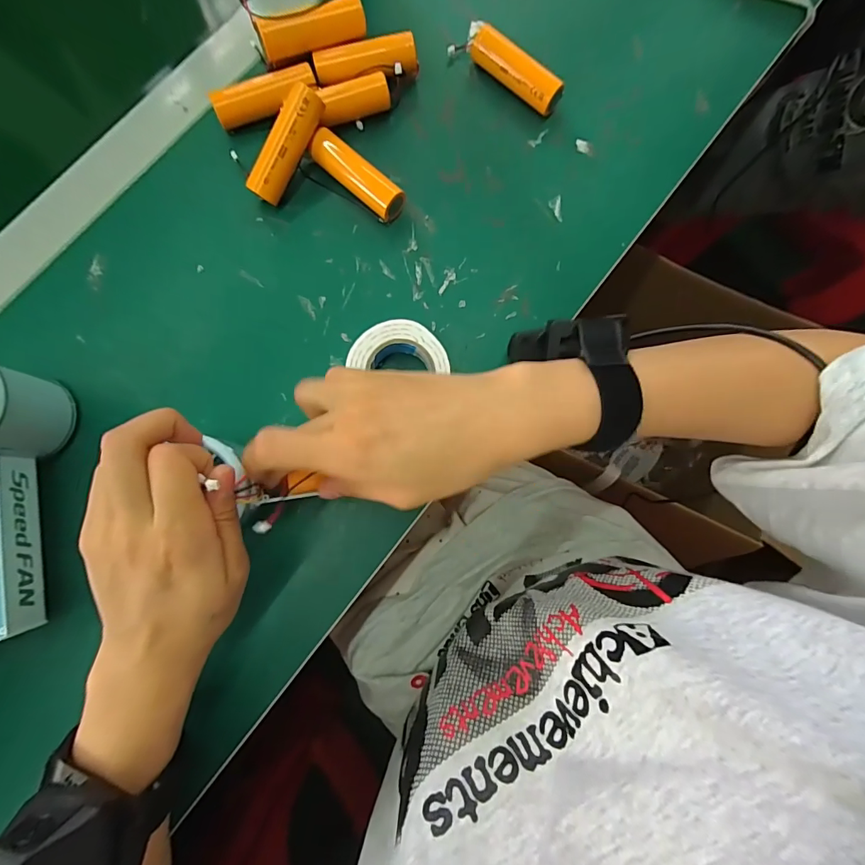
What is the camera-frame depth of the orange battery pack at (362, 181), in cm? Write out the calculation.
Edges: (313, 135), (399, 213)
Actual size across the view ≈ 8.0 cm
Size in the image = √((399 - 313)² + (213 - 135)²) = 116 px
Focal length ≈ 430 px
Depth = focal length × actual size / size in the image = 430 × 8.0 / 116 = 29.7 cm
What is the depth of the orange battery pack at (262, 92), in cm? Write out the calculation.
Edges: (215, 113), (315, 79)
Actual size across the view ≈ 7.4 cm
Size in the image = √((315 - 215)² + (113 - 79)²) = 106 px
Depth = focal length × actual size / size in the image = 430 × 7.4 / 106 = 30.0 cm
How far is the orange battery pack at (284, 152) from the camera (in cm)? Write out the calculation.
Edges: (312, 88), (260, 198)
Actual size across the view ≈ 7.9 cm
Size in the image = √((312 - 260)² + (198 - 88)²) = 122 px
Depth = focal length × actual size / size in the image = 430 × 7.9 / 122 = 27.8 cm
